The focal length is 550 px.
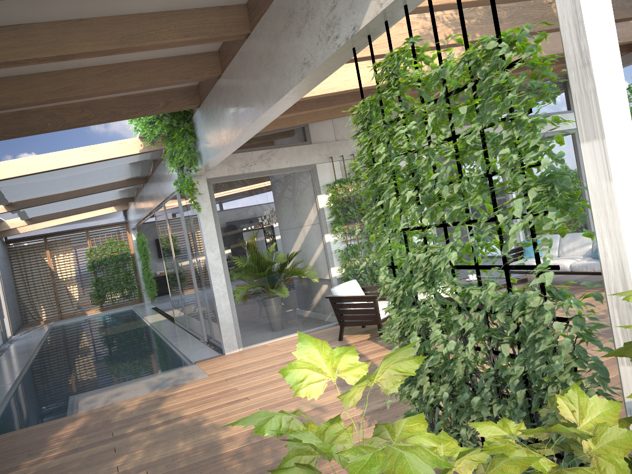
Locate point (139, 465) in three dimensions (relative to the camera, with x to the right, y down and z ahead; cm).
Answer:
(-145, 187, 448)

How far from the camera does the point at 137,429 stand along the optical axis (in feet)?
17.8

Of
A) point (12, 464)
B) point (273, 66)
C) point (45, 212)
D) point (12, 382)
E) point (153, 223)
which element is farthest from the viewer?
point (153, 223)

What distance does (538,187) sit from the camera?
2209 millimetres

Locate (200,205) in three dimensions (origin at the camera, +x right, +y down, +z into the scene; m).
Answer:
(-1.66, -0.45, 7.84)

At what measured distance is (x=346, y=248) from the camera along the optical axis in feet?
29.1

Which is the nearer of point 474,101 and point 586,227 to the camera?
point 474,101

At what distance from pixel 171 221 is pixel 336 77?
17.6ft

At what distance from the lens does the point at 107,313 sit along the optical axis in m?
19.3

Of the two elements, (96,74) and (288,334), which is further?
(288,334)

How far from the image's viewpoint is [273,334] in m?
8.55

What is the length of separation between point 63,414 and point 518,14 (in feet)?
23.6

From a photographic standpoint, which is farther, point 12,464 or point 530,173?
point 12,464

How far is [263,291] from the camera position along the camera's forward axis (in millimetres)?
8528

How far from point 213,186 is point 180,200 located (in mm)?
1565

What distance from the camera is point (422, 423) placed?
1.01 metres

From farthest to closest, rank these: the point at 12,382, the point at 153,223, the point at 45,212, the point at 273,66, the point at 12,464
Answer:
1. the point at 153,223
2. the point at 45,212
3. the point at 12,382
4. the point at 12,464
5. the point at 273,66

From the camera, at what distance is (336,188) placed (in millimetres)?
8857

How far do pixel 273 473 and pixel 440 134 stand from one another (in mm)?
2135

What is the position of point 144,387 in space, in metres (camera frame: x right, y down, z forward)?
(-2.23, 1.96, 7.10)

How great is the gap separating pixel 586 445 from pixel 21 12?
14.2 feet

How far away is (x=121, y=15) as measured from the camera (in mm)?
4359

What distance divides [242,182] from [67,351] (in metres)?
6.58
